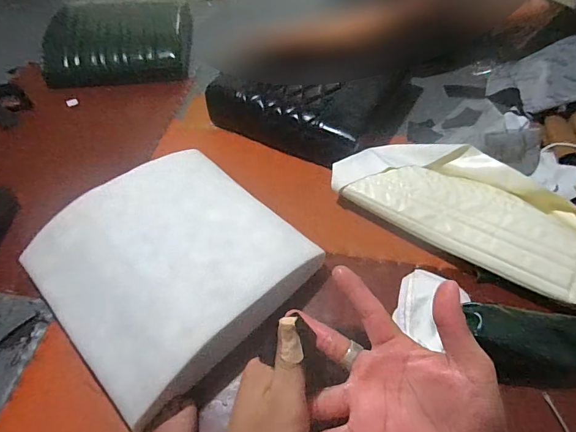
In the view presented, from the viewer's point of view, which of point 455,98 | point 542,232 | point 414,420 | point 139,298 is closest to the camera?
point 414,420

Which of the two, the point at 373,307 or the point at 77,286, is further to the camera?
the point at 77,286

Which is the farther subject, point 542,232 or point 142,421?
point 542,232

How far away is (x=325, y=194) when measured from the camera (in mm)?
1106

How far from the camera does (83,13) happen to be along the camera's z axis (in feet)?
4.94

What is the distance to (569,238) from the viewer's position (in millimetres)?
871

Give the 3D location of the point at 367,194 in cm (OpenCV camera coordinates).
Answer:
(20.7, -5.5, 99.8)

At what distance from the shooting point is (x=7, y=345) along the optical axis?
2.835 ft

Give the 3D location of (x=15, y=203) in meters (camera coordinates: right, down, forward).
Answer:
(-0.721, -0.033, 1.044)

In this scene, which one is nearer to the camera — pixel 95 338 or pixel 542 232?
pixel 95 338

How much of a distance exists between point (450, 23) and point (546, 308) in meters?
1.15

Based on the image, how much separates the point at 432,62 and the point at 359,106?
1.984 feet

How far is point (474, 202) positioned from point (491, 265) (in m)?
0.17

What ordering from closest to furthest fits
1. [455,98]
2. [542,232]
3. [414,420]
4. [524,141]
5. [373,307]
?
[414,420]
[373,307]
[542,232]
[524,141]
[455,98]

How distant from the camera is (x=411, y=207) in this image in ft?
3.14

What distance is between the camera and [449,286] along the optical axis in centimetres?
28.5

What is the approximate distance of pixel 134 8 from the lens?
1503 mm

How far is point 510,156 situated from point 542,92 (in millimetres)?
332

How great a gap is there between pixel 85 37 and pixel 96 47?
66mm

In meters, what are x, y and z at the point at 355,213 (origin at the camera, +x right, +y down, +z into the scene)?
(0.187, -0.006, 1.055)

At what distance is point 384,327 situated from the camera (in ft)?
1.02

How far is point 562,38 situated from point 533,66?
0.13 meters

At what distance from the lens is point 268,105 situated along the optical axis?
1.16 meters
